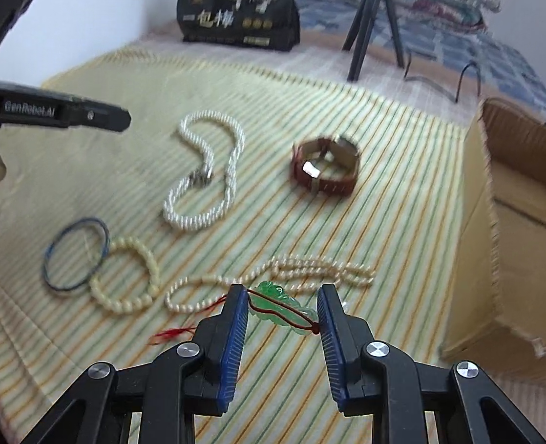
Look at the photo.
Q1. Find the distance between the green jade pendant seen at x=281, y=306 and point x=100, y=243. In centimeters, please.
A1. Point x=100, y=243 lies at a distance from the green jade pendant seen at x=281, y=306 of about 16.4 cm.

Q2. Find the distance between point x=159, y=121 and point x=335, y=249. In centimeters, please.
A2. Point x=335, y=249 lies at a distance from point x=159, y=121 of about 24.0 cm.

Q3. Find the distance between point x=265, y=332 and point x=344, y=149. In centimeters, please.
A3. Point x=344, y=149 lies at a distance from point x=265, y=332 of about 16.2 cm.

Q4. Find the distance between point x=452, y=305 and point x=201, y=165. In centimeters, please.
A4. Point x=201, y=165 lies at a distance from point x=452, y=305 of about 22.9 cm.

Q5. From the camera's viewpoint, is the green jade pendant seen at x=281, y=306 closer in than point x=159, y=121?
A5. Yes

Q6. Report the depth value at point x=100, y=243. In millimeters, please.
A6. The distance from the camera to point x=100, y=243 is 207 mm.

